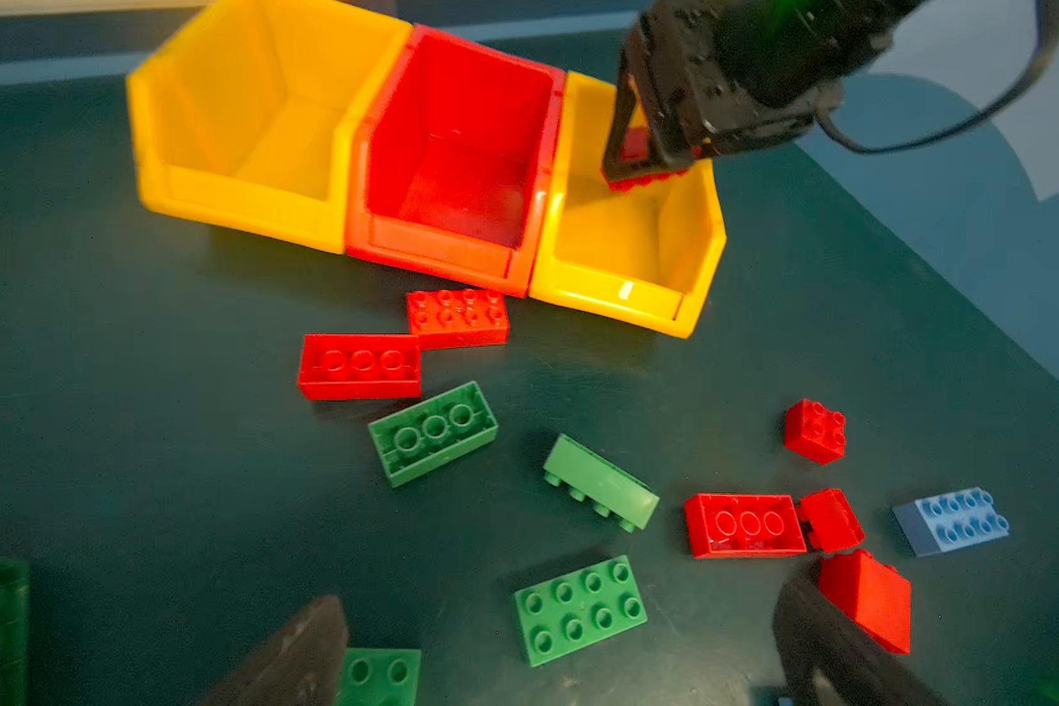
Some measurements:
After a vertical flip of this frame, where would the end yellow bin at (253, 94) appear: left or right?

left

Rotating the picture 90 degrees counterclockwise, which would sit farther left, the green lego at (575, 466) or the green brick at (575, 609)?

the green lego

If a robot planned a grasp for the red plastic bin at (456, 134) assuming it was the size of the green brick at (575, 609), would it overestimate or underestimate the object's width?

underestimate

